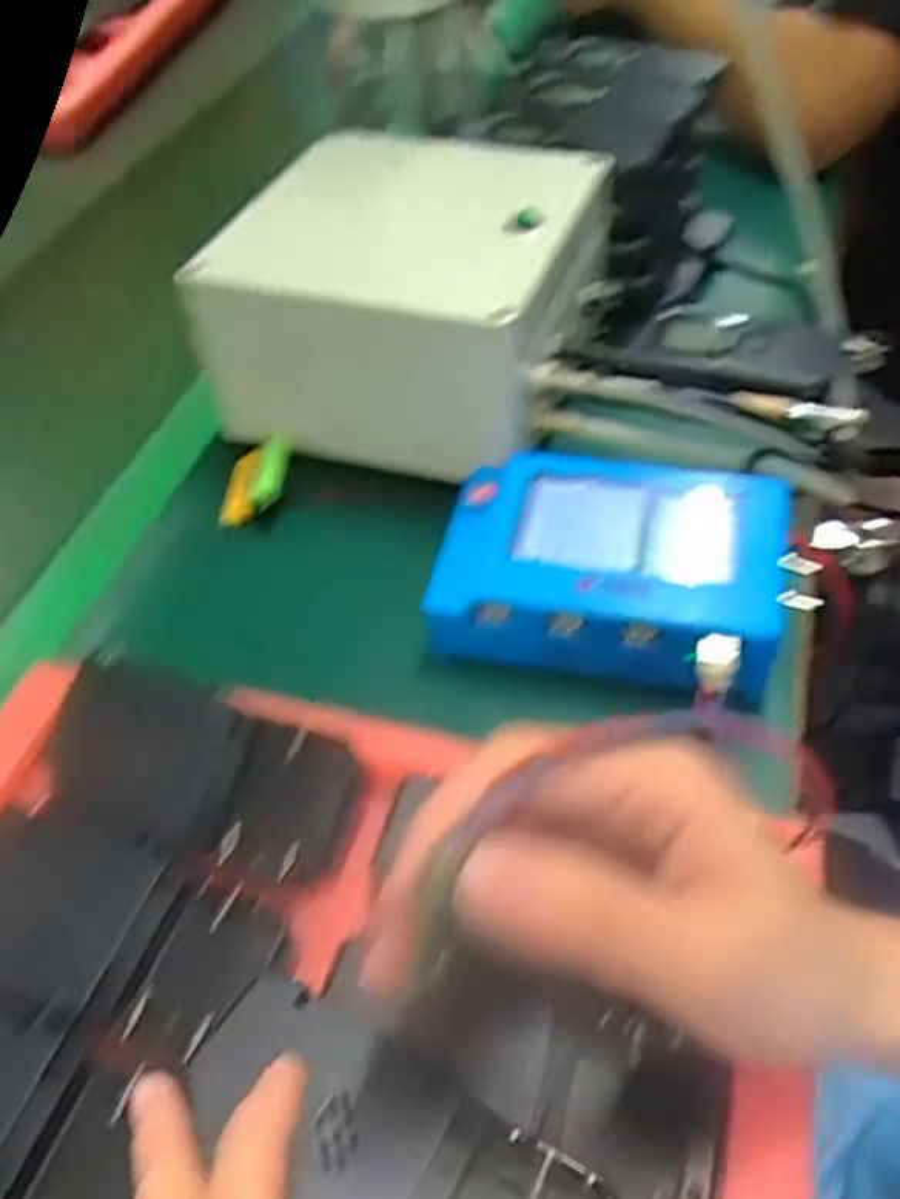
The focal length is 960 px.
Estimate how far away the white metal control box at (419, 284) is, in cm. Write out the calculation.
Opposite edges: (174, 278), (591, 275)
Real size: about 20.9 cm
Size in pixels = sqrt((591 - 174)^2 + (278 - 275)^2) = 417 px
Distance = focal length * real size / size in pixels = 960 * 20.9 / 417 = 48.1 cm
